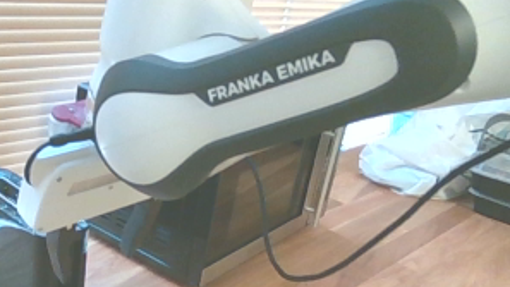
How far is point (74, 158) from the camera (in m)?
0.592
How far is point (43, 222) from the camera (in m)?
0.612
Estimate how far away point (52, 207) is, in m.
0.605
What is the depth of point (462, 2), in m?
0.348
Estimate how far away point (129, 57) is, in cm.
53.9
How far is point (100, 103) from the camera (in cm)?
46.7
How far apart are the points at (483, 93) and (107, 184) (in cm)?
35.3
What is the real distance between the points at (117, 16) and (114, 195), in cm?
18.1
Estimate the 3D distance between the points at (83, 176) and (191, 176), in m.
0.181
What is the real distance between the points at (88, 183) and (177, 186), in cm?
18.1
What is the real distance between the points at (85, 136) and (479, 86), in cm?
33.3
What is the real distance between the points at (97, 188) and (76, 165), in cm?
4.4
